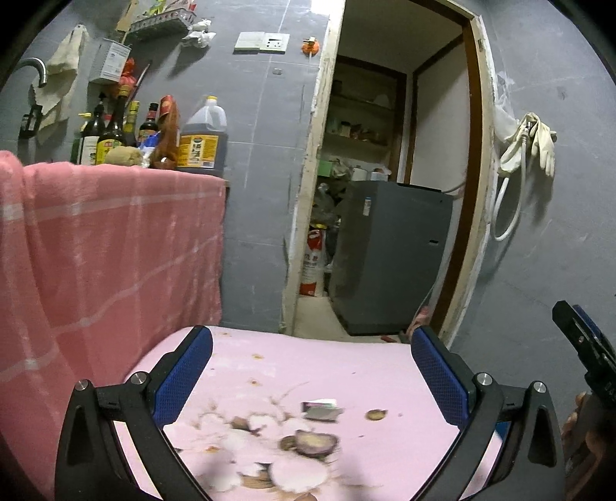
1. Please report the distance between the lens and the point at (x=317, y=218). (in meters) A rough figure will do.
1.72
2. What's the as-the-crow-flies distance from the point at (x=142, y=114) to the point at (x=320, y=446), in meters? A rough figure will do.
0.94
3. Report the depth value at the point at (x=382, y=240). (in meters) A rough figure will do.
1.12
4. Report the depth value at the point at (x=489, y=119). (in meters) A rough figure will do.
0.64
5. Depth-wise, which is further back, the point at (x=338, y=354) or the point at (x=320, y=446)?
point at (x=338, y=354)
6. Depth reading at the point at (x=209, y=125), in meters? A rough figure will do.
0.53
